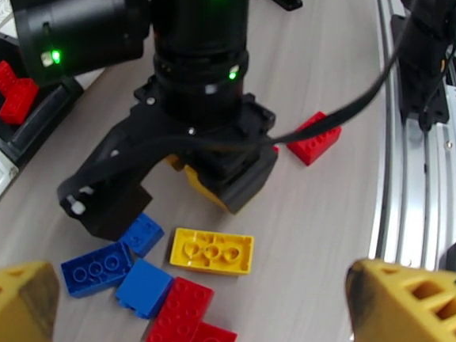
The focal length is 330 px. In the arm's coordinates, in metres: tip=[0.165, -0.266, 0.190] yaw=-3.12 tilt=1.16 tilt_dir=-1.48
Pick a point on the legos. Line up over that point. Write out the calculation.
Legos: at (211, 251)
Spot straight below the gripper: (228, 323)
Offset right in the picture ~ -0.012 m
Offset up in the picture ~ 0.061 m
Picture right, in the arm's axes = (cos(yaw), sin(yaw)) = (cos(-3.12), sin(-3.12)) = (-1.000, -0.022)
Picture up, in the arm's axes = (-sin(yaw), cos(yaw)) = (0.022, -1.000)
Move = offset right * picture right + offset up * picture up = -0.012 * (-1.000, -0.022) + 0.061 * (0.022, -1.000) = (0.013, -0.061) m
Goal = tip + move = (0.165, -0.266) + (0.013, -0.061) = (0.178, -0.327) m
Length of the move = sqrt(0.013**2 + (-0.061)**2) = 0.062 m
Lined up already (within 0.02 m)? 0.062 >= 0.02, so no
